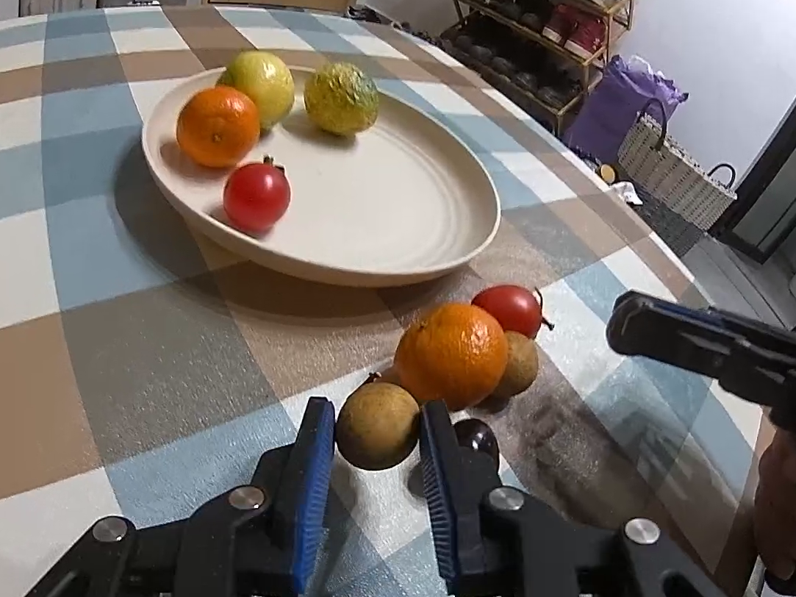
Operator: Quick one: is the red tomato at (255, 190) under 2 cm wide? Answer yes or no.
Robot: No.
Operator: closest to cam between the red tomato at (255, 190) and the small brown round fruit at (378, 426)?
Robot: The small brown round fruit.
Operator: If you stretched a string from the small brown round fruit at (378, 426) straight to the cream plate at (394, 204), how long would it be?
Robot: 15.9 cm.
